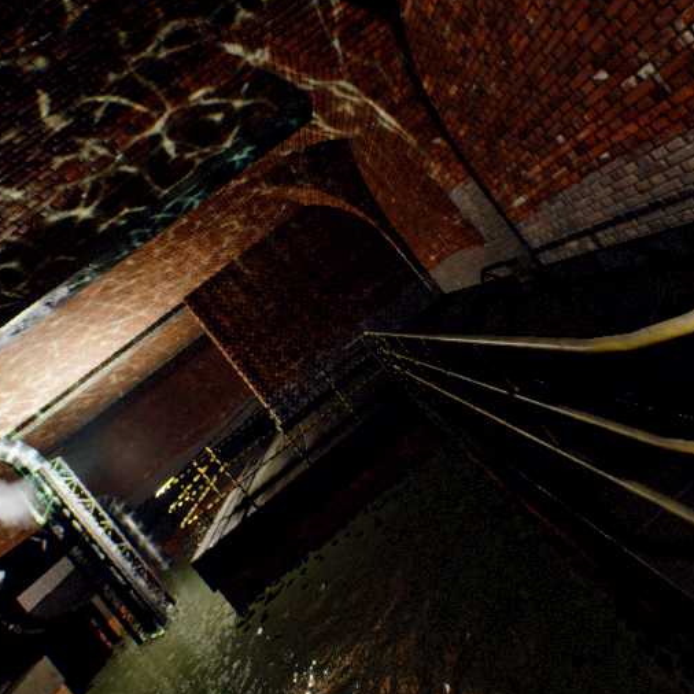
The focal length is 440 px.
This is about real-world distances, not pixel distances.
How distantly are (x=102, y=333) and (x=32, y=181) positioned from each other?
18.9 feet

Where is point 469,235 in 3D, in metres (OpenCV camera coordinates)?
(2.01, -1.85, 7.02)

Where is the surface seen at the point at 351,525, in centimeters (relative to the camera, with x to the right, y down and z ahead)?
(10, 332, 851)

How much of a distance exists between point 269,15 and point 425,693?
10.7 meters

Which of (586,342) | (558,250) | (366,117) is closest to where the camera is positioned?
(586,342)

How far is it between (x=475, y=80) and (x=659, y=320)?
2927 millimetres

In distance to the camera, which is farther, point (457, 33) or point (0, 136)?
point (457, 33)

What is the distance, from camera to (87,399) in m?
14.1

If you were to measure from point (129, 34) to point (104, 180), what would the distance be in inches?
65.8

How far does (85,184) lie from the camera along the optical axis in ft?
15.1

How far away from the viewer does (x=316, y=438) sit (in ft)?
31.0

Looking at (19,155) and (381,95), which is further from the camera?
(381,95)

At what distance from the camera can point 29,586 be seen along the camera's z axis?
536 inches

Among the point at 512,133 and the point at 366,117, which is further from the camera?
the point at 366,117

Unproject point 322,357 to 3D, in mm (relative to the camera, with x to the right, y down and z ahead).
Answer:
(-566, 204, 10586)

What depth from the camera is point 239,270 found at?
10386 millimetres

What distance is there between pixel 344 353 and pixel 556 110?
294 inches

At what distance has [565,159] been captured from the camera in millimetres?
4054

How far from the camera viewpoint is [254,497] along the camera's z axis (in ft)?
30.1

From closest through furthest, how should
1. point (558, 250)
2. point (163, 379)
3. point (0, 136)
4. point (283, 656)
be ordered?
1. point (0, 136)
2. point (558, 250)
3. point (283, 656)
4. point (163, 379)

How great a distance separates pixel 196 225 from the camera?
7.94 metres

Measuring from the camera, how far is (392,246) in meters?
10.6

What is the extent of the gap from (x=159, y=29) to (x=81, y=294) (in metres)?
4.67
